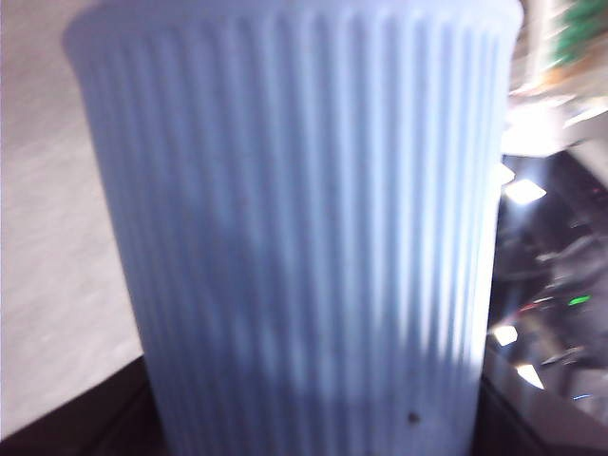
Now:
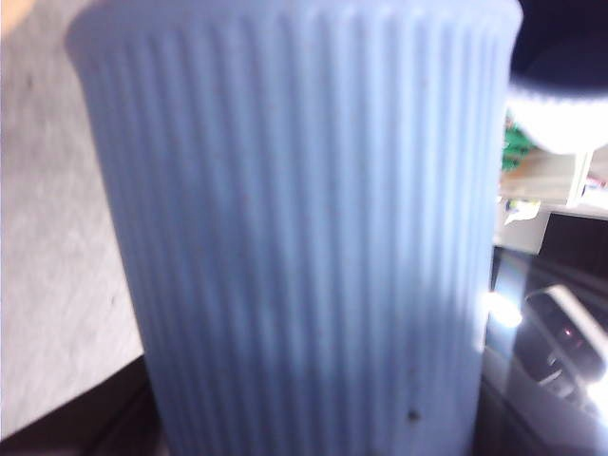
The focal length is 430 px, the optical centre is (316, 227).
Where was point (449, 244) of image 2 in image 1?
moved
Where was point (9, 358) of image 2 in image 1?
[11, 260]
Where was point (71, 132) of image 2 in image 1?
[27, 34]
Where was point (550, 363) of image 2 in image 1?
[573, 229]
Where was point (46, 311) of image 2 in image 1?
[43, 218]
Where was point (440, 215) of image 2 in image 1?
moved
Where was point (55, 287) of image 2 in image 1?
[48, 195]
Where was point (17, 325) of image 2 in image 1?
[12, 229]
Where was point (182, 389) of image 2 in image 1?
on the gripper
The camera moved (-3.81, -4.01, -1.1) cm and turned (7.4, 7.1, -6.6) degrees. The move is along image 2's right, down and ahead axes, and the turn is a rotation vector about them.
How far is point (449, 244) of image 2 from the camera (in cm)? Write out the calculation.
Match in image 1: it moved, so can't triangulate
Depth ~ 6.3 cm
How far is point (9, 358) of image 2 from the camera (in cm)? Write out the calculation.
Match in image 1: (11, 260)
Lens distortion: small
With the camera's turn undone = (11, 260) rotated by (-7.4, -7.1, 6.6) degrees = (-88, 280)
Shift in x = -88 - 9 = -97 px
Pixels from centre = -88 - 316 = -404 px
Depth = (focal length * move right - pixels from centre * move ahead) / shift = (430 * (-3.81) - (-404) * (-1.1)) / (-97) = (-1638.3 - 444.4) / (-97) = -2082.7 / (-97) = 21.5 cm
